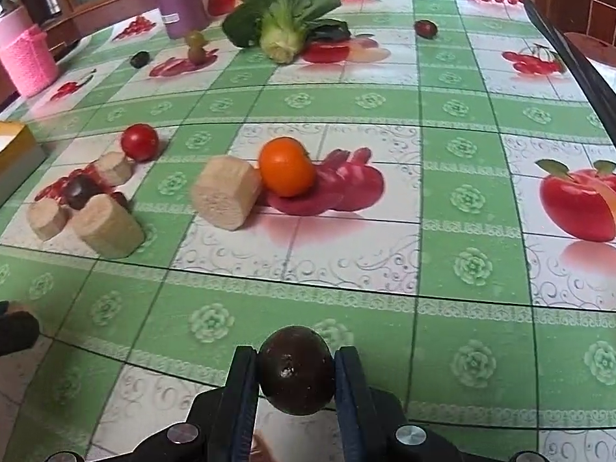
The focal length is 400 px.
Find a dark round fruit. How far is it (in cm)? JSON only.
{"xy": [295, 365], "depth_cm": 11.0}
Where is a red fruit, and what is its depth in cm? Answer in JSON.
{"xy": [140, 142], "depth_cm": 27.7}
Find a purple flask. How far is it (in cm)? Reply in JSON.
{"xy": [176, 15], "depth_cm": 46.6}
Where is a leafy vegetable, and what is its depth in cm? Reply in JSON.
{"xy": [274, 18], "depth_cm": 35.2}
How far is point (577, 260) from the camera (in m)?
0.174
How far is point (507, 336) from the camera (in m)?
0.160
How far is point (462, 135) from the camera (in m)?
0.251
